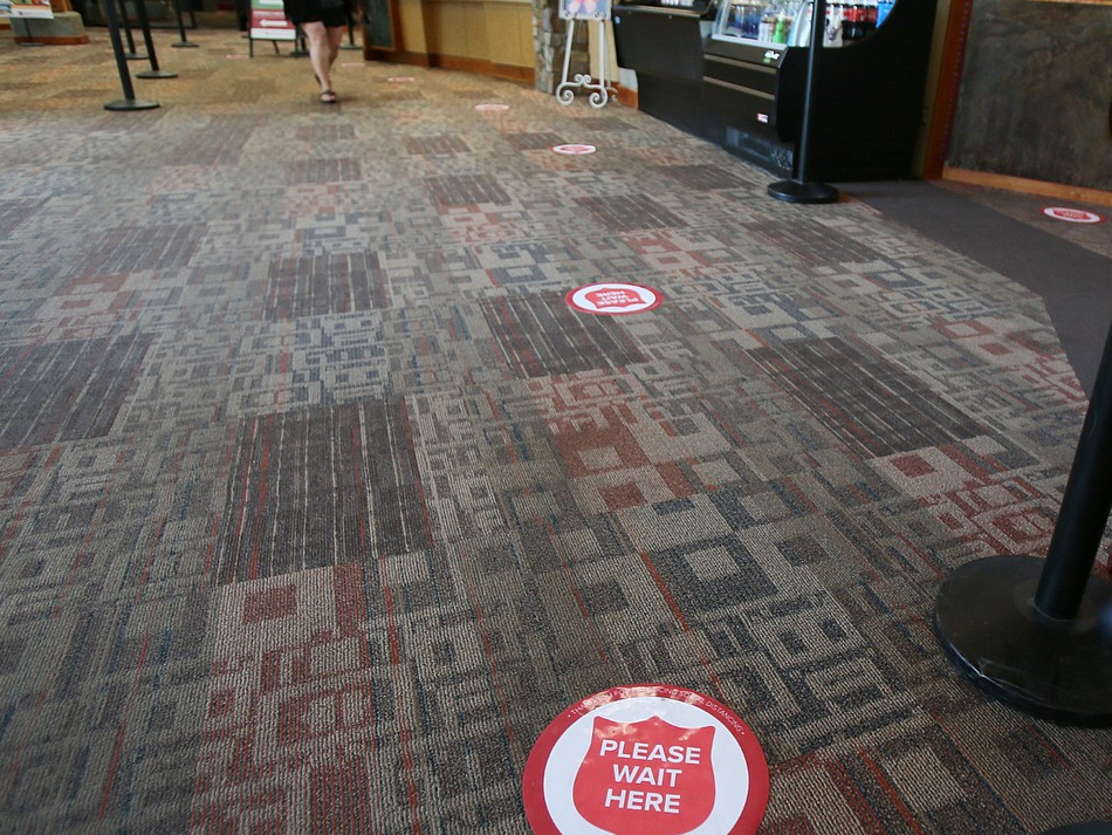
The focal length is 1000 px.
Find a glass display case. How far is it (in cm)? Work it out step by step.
Pixel: (842, 69)
Edges: (705, 110), (935, 16)
Span in pixels = √((935 − 705)² + (110 − 16)²) = 248 px
Real span ≈ 98.2 cm
Depth = focal length × real span / span in pixels = 1000 × 98.2 / 248 = 396.0 cm
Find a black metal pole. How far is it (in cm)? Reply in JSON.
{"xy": [809, 104], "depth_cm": 370.7}
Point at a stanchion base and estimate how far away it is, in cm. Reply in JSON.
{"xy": [1050, 647], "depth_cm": 165.6}
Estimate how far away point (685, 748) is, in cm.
156.6
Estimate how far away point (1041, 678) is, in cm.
161.6
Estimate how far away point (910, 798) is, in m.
1.515
